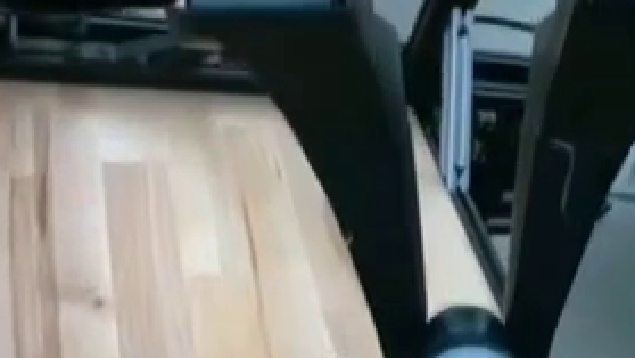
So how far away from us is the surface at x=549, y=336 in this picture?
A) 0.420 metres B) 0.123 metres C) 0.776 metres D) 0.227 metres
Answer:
B
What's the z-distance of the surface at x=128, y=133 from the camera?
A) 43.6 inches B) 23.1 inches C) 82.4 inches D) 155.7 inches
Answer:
B
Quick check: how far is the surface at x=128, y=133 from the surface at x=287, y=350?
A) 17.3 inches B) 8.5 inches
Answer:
B
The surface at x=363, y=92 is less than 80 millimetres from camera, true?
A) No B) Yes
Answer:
A
